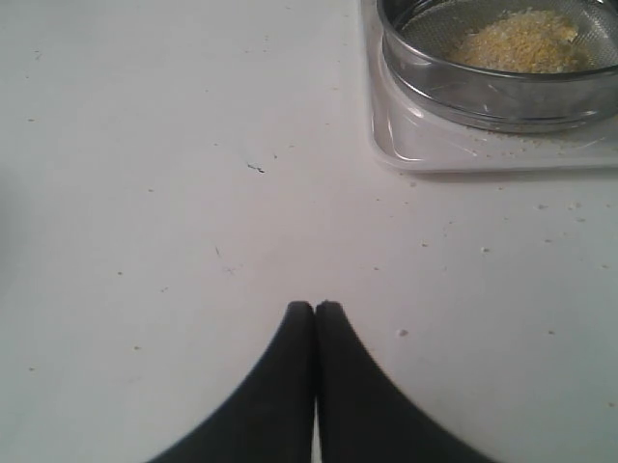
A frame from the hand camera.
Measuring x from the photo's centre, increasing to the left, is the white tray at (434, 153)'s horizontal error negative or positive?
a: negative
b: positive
a
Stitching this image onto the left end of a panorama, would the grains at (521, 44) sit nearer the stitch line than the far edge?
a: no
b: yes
b
